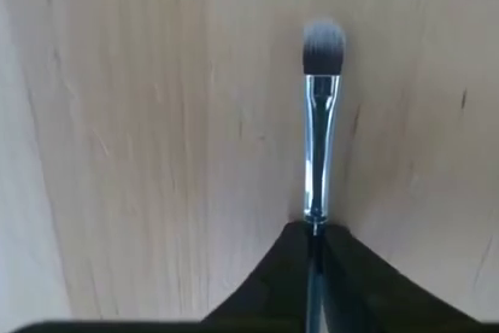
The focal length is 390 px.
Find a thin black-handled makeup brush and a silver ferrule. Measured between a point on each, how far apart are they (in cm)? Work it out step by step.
Thin black-handled makeup brush: at (321, 52), depth ~ 8.7 cm
Silver ferrule: at (321, 86), depth ~ 9.0 cm
Offset in the image plane ~ 0.7 cm
Depth offset = 9.0 - 8.7 = 0.3 cm
Total distance = sqrt(offset in the image plane**2 + depth offset**2) = sqrt(0.7**2 + 0.3**2) = 0.8 cm
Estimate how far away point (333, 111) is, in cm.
9.2
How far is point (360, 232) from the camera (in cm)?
10.7
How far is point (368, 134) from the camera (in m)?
0.095
